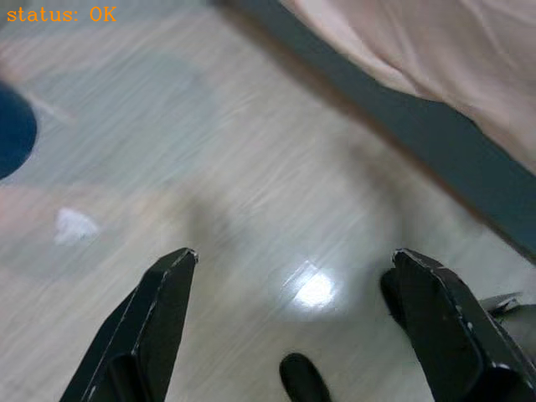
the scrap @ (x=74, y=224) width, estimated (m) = 0.066
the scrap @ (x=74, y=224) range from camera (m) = 0.707
